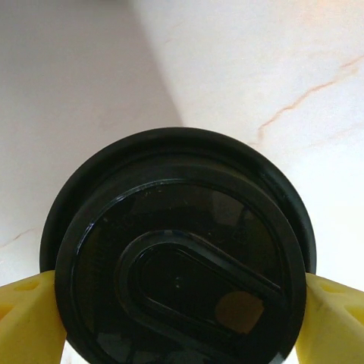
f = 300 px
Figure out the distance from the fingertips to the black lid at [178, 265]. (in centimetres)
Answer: 1.4 cm.
